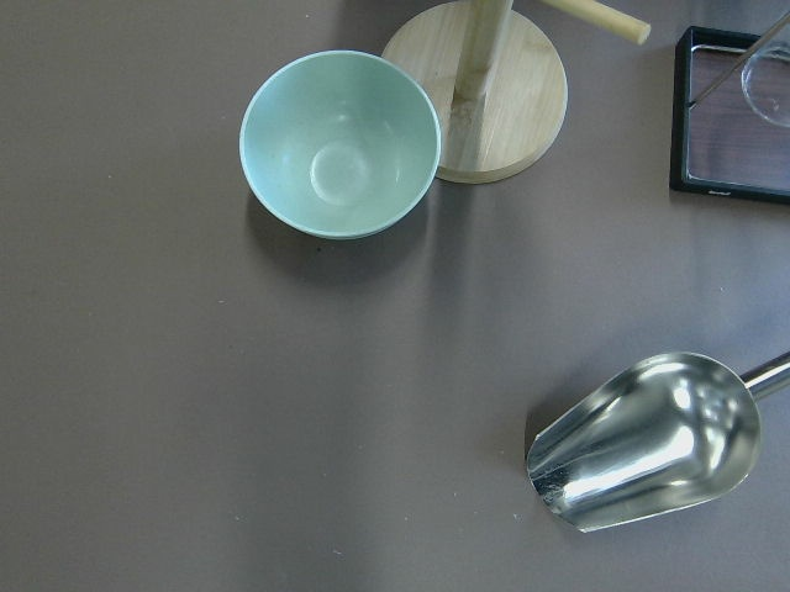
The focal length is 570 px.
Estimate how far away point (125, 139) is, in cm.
44.1
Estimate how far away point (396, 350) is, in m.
0.413
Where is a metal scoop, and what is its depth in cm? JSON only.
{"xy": [662, 440], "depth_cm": 38.2}
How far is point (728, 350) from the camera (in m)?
0.417
